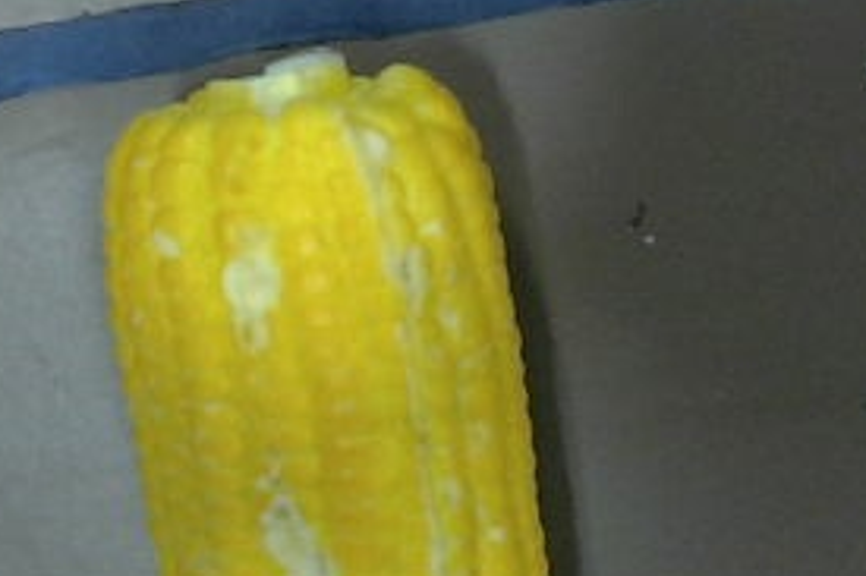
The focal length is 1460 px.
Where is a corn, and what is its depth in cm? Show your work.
Position in the image: (310, 288)
Edge pixels: (159, 551), (534, 497)
Size in the image = √((534 − 159)² + (551 − 497)²) = 379 px
Physical size ≈ 4.7 cm
Distance from the camera = focal length × physical size / size in the image = 1460 × 4.7 / 379 = 18.1 cm
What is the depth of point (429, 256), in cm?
17.1
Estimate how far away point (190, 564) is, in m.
0.177
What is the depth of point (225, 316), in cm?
16.6
